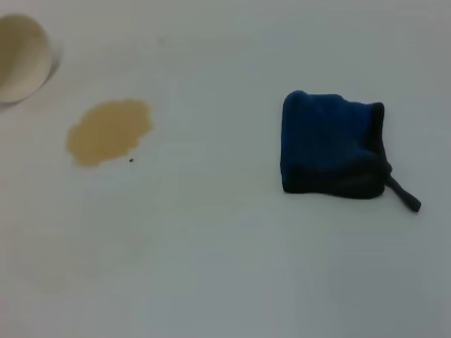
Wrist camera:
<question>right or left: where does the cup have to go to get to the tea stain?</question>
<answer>right</answer>
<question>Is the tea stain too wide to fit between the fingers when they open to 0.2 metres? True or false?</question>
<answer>false</answer>
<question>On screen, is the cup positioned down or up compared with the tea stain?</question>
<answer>up</answer>
